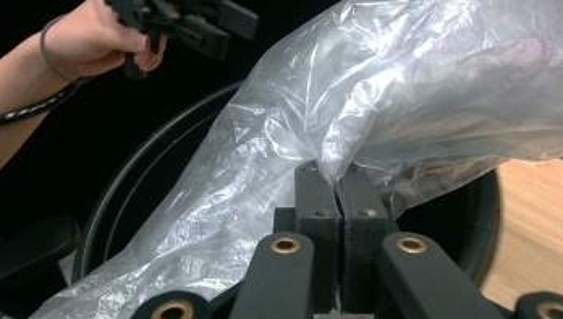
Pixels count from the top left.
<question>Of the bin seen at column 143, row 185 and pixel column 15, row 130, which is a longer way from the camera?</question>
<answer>The more distant is pixel column 15, row 130.</answer>
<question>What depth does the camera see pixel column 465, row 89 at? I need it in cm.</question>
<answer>Roughly 10.3cm.</answer>
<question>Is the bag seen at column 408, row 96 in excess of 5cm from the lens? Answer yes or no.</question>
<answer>yes</answer>
